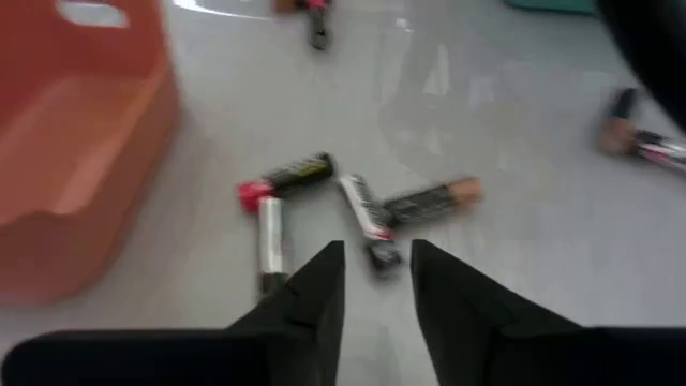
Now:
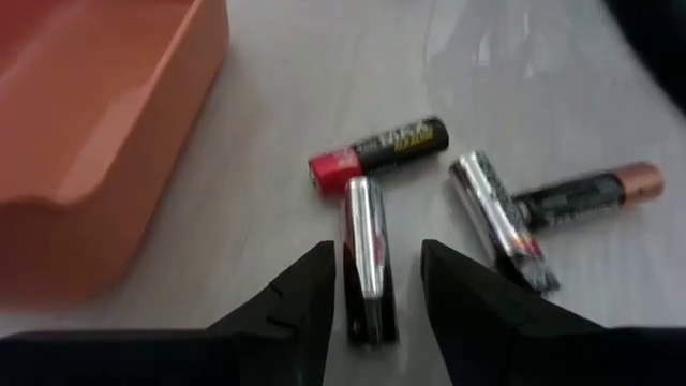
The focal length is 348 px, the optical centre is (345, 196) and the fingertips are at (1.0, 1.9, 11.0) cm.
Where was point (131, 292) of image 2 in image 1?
[105, 289]
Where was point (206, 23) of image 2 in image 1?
[164, 93]
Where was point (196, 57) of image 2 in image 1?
[155, 118]
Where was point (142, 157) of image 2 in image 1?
[116, 186]
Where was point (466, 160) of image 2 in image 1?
[344, 179]
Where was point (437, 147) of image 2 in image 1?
[328, 172]
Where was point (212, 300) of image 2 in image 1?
[167, 291]
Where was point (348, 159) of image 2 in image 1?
[265, 185]
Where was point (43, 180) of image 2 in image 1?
[43, 201]
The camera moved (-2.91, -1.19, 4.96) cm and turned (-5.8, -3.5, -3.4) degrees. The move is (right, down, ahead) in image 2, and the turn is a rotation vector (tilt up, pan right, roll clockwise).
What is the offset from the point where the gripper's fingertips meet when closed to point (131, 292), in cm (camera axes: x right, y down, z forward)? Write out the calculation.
In image 1: (105, 289)
Lens distortion: small
With the camera's turn undone = (105, 289) rotated by (5.8, 3.5, 3.4) degrees = (136, 236)
Parallax in y = 236 - 292 = -56 px
Pixels from centre = 236 - 196 = 40 px
Depth = (focal length · move down - pixels from centre · move ahead) / parallax = (348 · (-1.19) - 40 · 4.96) / (-56) = (-414.12 - 198.4) / (-56) = -612.52 / (-56) = 10.9 cm
Right of the camera = (x - centre x) · depth / focal length = (131 - 345) · 10.9 / 348 = -6.7 cm
Down from the camera = (y - centre y) · depth / focal length = (292 - 196) · 10.9 / 348 = 3.0 cm
From the fingertips = (right, down, depth) - fingertips = (-6.7, 3.0, 10.9) - (1.0, 1.9, 11.0) = (-7.7, 1.1, -0.1) cm
Would closing now pinch that exact spot? no
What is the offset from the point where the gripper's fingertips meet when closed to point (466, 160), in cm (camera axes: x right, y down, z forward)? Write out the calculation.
In image 1: (344, 179)
Lens distortion: small
With the camera's turn undone = (344, 179) rotated by (5.8, 3.5, 3.4) degrees = (367, 144)
Parallax in x = 367 - 466 = -99 px
Pixels from centre = 367 - 345 = 22 px
Depth = (focal length · move right - pixels from centre · move ahead) / parallax = (348 · (-2.91) - 22 · 4.96) / (-99) = (-1012.68 - 109.12) / (-99) = -1121.8 / (-99) = 11.3 cm
Right of the camera = (x - centre x) · depth / focal length = (466 - 345) · 11.3 / 348 = 3.9 cm
Down from the camera = (y - centre y) · depth / focal length = (160 - 196) · 11.3 / 348 = -1.2 cm
From the fingertips = (right, down, depth) - fingertips = (3.9, -1.2, 11.3) - (1.0, 1.9, 11.0) = (2.9, -3.1, 0.3) cm
Would closing now pinch that exact spot? no
